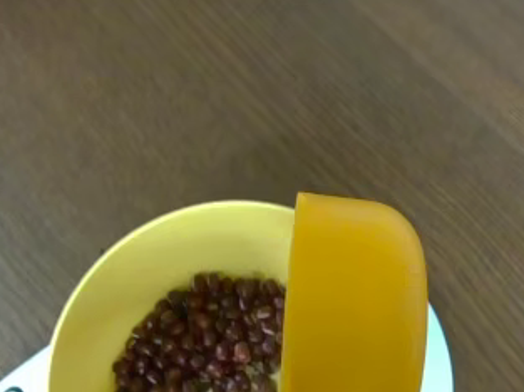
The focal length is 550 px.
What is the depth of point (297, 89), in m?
0.319
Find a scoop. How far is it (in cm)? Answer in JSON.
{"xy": [355, 312], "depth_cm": 11.0}
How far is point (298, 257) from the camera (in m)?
0.112
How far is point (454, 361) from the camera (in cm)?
26.3
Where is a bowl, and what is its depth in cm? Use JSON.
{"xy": [218, 237], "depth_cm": 20.6}
